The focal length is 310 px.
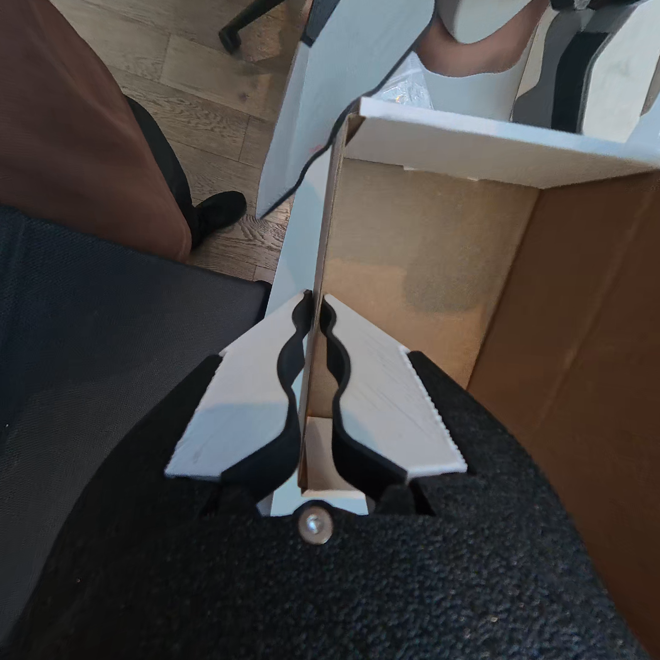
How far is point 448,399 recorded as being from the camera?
8.2cm

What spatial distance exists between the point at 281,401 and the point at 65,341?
174 mm

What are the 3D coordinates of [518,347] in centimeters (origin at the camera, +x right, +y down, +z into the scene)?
(9.5, 0.9, 16.0)

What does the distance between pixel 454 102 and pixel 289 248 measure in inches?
12.05

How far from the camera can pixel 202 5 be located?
1012 millimetres

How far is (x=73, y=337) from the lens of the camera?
0.596ft

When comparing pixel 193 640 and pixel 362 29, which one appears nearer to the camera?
pixel 193 640

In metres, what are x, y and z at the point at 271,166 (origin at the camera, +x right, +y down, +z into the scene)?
(-0.023, -0.066, 0.123)

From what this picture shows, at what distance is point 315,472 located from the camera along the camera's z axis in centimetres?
15.5

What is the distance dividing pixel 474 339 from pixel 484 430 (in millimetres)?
120

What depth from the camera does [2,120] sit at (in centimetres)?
14.2

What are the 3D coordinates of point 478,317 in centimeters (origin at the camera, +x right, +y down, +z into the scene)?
(8.3, -0.7, 17.8)

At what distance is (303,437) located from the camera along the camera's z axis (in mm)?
169

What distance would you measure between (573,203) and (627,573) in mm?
140

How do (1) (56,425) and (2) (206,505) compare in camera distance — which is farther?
(1) (56,425)

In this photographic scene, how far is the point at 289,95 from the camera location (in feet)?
0.350

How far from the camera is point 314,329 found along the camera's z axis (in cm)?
12.9

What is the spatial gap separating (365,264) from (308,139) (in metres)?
0.064

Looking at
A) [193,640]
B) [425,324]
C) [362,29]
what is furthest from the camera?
[425,324]

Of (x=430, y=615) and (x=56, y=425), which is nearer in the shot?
(x=430, y=615)

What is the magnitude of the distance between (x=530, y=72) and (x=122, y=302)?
1.875 feet

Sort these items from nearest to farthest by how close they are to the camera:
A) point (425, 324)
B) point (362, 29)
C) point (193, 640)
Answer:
point (193, 640) → point (362, 29) → point (425, 324)

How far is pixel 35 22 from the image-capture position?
0.539 feet
